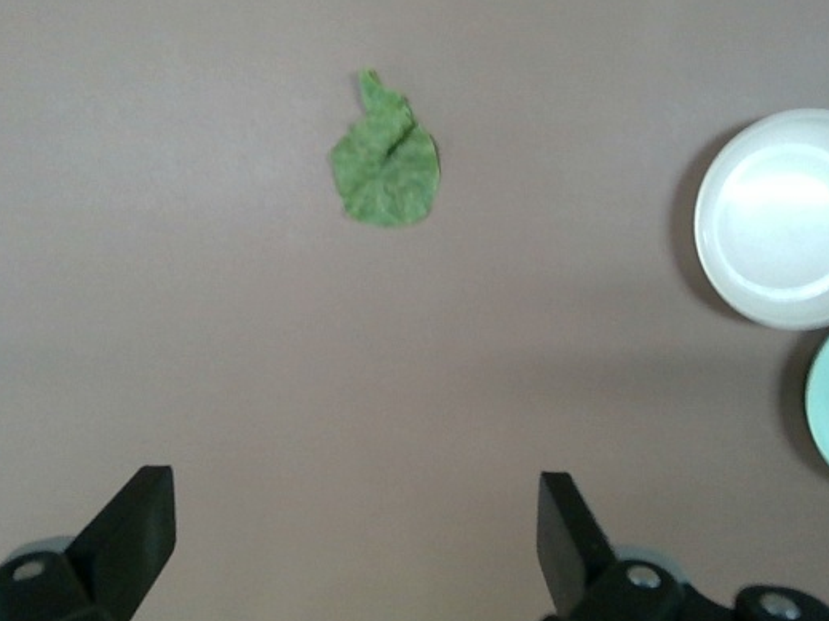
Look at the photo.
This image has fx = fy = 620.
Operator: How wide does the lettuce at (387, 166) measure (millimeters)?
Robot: Approximately 101 mm
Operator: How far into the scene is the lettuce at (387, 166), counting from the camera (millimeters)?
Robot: Approximately 594 mm
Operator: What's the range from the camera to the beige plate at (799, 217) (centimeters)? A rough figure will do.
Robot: Approximately 58 cm
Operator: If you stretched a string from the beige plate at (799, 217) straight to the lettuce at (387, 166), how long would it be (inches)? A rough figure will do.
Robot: Approximately 15 in
